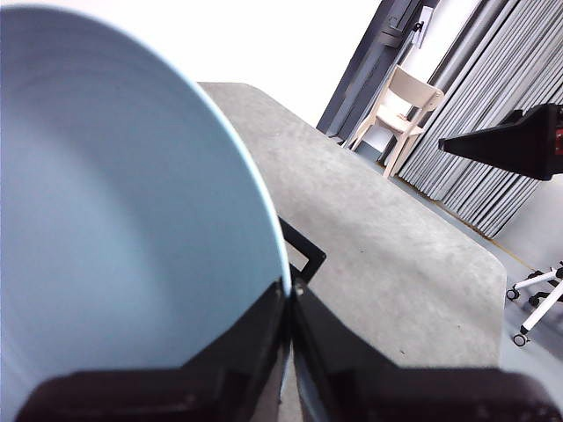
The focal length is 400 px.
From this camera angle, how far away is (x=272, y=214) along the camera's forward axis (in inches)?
5.24

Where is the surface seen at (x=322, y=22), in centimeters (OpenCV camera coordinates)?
(10.7, -59.2, 125.3)

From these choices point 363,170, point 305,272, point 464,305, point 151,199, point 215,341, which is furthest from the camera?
point 363,170

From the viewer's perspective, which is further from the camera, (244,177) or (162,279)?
(162,279)

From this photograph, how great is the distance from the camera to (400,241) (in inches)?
29.35

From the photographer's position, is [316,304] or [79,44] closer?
[316,304]

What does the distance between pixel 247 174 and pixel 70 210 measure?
8.3cm

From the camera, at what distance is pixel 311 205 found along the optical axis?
70.0cm

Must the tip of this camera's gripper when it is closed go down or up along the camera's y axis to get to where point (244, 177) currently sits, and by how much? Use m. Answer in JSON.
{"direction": "up", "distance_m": 0.039}

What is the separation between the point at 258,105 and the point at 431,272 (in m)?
0.560

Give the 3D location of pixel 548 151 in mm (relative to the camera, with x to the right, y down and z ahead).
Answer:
(187, -43, 289)

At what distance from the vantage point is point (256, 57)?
1.072m

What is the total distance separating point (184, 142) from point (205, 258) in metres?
0.047

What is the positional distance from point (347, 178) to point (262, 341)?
801 millimetres

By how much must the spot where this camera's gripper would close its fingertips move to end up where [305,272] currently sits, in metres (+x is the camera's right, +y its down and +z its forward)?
(0.020, 0.042, 0.317)

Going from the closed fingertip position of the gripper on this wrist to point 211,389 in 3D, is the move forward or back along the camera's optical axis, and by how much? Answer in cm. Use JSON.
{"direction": "back", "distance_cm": 7.8}

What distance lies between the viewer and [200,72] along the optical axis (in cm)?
92.3

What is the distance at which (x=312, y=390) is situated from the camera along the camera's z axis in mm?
90

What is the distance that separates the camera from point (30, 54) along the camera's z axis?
139 mm

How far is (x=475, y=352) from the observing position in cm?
57.3

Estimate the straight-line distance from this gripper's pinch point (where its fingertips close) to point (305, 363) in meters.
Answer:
0.038

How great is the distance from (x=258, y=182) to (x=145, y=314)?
0.084 metres

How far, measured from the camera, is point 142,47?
0.436 ft

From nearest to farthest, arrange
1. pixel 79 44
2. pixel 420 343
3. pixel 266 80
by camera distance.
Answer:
pixel 79 44 → pixel 420 343 → pixel 266 80

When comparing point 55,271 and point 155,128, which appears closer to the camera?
point 155,128

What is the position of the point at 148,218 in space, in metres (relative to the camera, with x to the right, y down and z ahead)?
(-0.058, 0.003, 0.166)

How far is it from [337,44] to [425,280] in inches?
41.29
